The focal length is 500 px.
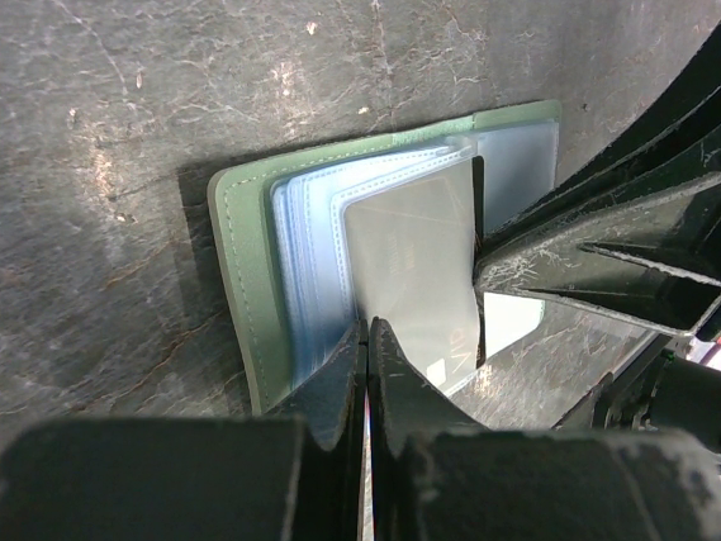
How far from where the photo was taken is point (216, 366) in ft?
0.416

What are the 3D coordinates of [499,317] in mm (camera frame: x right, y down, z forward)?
(57, 19, 200)

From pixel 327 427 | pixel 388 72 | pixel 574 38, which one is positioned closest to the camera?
pixel 327 427

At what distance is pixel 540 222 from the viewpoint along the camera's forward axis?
16.8 cm

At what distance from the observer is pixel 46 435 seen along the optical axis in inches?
1.32

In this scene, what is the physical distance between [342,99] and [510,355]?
15.7 cm

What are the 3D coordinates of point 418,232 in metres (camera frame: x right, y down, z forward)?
(0.018, -0.012, 0.154)

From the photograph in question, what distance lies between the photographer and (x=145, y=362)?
11.4cm

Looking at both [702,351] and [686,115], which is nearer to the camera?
[686,115]

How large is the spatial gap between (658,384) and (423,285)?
0.320 m

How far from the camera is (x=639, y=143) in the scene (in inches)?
6.35

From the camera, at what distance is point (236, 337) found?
0.129 metres

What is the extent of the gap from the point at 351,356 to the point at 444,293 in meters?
0.065

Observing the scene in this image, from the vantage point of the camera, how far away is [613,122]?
9.96 inches

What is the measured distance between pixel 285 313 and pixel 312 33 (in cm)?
7.0

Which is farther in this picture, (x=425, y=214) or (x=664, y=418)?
(x=664, y=418)

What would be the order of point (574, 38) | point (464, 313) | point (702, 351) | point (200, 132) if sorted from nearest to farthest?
point (200, 132) < point (464, 313) < point (574, 38) < point (702, 351)

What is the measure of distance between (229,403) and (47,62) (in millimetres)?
87

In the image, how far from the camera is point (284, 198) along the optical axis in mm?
118

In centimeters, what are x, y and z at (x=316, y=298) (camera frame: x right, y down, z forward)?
(-1.2, 0.7, 13.3)

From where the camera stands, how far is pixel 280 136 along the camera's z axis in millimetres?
123

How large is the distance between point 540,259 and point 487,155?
41 millimetres

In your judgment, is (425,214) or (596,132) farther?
(596,132)
